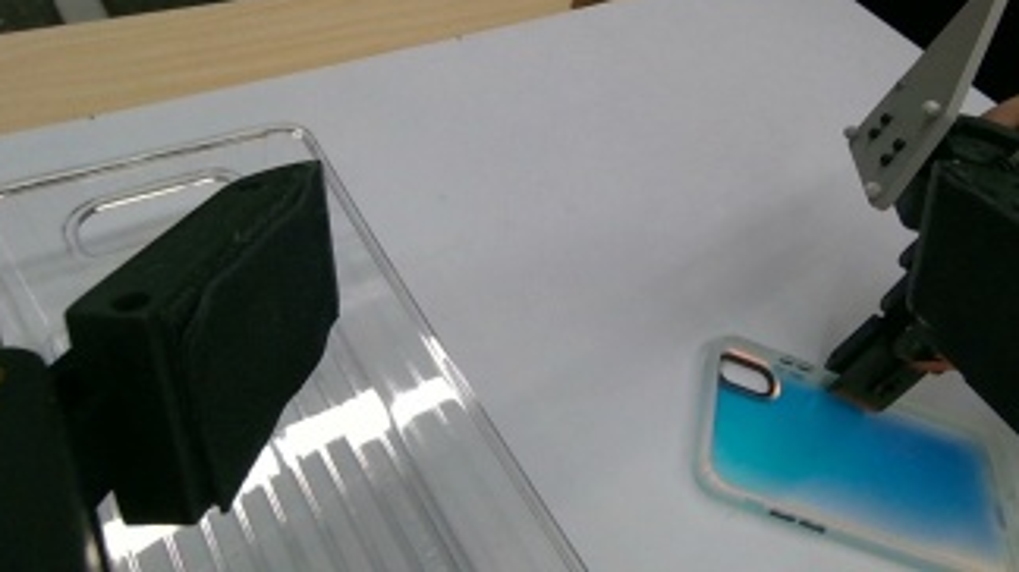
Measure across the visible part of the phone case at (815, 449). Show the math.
True span ~ 14.6 cm
Endpoints: (707, 409), (1013, 523)
Apparent span = sqrt((1013 - 707)**2 + (523 - 409)**2) = 327 px
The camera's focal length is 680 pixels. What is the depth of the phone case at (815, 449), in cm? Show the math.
Distance = focal length * true span / apparent span = 680 * 14.6 / 327 = 30.4 cm
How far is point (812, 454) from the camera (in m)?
0.293
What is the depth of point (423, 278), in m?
0.299
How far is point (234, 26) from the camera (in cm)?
40.0
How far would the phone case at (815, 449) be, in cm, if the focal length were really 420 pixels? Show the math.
Distance = focal length * true span / apparent span = 420 * 14.6 / 327 = 18.8 cm
